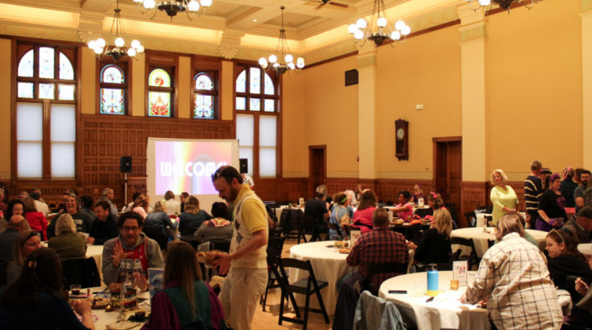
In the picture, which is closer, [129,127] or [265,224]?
[265,224]

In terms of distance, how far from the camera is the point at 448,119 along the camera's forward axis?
40.0 ft

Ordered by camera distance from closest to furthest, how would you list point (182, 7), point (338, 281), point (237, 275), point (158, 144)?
point (237, 275) < point (338, 281) < point (182, 7) < point (158, 144)

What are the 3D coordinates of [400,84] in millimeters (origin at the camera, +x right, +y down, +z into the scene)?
(2844, -2211, 13577)

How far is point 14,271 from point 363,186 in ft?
38.9

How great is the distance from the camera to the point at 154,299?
267 centimetres

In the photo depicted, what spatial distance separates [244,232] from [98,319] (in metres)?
1.10

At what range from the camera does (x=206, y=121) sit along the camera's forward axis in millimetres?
15937

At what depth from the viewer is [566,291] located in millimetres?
3776

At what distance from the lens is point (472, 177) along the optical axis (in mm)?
11378

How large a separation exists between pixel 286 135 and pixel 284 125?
37 cm

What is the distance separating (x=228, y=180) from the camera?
359 cm

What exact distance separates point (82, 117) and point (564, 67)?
12.2 m

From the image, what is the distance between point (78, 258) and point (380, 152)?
35.5ft

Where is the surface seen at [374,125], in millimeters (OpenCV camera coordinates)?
(2247, -1129, 14281)

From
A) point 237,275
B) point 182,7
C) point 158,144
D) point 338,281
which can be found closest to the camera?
point 237,275

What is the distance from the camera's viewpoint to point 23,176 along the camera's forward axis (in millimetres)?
13760

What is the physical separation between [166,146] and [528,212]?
32.0ft

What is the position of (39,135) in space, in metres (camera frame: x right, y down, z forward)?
(-7.22, -0.82, 13.93)

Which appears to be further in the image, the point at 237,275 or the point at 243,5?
the point at 243,5

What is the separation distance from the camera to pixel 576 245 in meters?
4.02

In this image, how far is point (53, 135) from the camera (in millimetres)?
14057

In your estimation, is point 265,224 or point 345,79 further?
point 345,79
